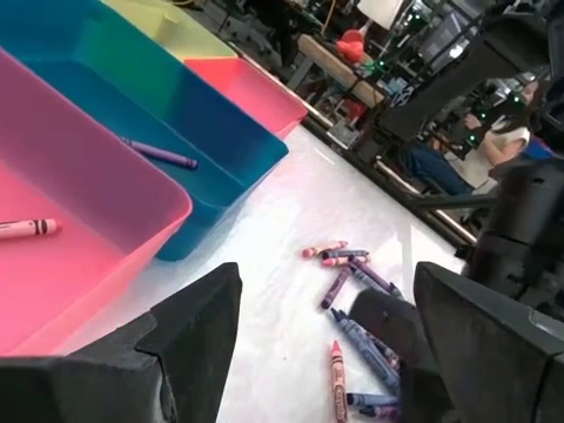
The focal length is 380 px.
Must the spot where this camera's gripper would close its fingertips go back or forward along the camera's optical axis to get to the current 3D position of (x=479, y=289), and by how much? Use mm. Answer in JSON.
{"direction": "back", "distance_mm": 25}

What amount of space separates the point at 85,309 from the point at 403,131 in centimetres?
59.1

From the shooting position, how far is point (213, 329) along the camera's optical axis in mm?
82

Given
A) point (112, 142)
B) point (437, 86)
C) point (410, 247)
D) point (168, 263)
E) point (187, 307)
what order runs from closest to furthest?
1. point (187, 307)
2. point (112, 142)
3. point (168, 263)
4. point (437, 86)
5. point (410, 247)

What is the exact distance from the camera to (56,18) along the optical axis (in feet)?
1.224

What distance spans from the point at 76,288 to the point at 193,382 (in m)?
0.185

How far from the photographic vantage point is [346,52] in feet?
7.576

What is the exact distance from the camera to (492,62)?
0.451 m

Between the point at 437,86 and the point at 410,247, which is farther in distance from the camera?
the point at 410,247

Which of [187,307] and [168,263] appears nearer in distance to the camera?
[187,307]

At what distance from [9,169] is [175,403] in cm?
26.2

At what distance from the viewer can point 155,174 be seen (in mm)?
236

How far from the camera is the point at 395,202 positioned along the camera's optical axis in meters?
0.754

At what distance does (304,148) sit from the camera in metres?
0.680

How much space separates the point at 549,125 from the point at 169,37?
1.725ft

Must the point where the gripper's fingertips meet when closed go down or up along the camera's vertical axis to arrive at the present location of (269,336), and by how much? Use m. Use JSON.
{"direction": "down", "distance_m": 0.076}

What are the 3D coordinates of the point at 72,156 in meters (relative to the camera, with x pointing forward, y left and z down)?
(0.248, 0.135, -0.035)

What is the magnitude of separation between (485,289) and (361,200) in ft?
1.881

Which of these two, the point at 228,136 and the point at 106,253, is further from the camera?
the point at 228,136

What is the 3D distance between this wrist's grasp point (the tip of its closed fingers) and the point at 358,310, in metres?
0.128

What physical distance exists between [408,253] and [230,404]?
429mm

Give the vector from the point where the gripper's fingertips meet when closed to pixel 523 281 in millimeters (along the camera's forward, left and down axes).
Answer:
(111, -130, 21)

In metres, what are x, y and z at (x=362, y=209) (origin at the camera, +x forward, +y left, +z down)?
(0.618, -0.131, -0.003)

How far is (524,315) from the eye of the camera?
0.070m

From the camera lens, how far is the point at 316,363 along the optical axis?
0.303 m

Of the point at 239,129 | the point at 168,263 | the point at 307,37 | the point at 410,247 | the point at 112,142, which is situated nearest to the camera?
the point at 112,142

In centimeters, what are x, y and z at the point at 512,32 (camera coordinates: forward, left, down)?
(42.1, -26.1, -20.2)
